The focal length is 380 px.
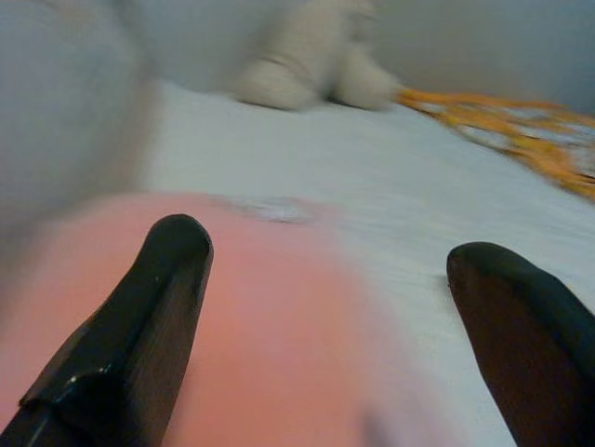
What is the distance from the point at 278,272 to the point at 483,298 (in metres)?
0.14

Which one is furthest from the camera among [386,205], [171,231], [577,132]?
[577,132]

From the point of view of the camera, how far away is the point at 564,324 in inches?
2.60

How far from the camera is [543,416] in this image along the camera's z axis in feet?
0.23

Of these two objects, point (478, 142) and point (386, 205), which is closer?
point (386, 205)

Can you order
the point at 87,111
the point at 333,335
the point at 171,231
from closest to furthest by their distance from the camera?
1. the point at 171,231
2. the point at 333,335
3. the point at 87,111

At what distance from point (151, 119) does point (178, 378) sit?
0.85 meters

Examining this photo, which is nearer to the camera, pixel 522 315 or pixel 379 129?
pixel 522 315

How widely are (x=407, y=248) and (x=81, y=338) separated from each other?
49.5cm

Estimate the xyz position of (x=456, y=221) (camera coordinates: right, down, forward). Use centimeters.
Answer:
(25.2, -0.5, 61.2)

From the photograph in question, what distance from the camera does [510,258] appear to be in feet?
0.28

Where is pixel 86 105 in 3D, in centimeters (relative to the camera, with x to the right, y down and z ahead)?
(-27.9, -15.4, 48.6)

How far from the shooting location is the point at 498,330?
0.08m

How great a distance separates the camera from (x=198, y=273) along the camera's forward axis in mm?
88

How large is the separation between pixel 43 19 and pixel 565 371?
518 millimetres

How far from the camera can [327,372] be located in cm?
17.1

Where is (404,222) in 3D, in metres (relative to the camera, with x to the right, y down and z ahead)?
(0.160, -0.003, 0.586)

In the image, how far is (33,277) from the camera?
0.657 ft

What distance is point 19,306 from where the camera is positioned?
0.584 feet

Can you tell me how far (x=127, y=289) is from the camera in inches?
2.68

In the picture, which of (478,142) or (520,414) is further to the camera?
(478,142)

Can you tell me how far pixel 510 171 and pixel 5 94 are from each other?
0.90 meters

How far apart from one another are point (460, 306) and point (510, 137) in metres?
1.10
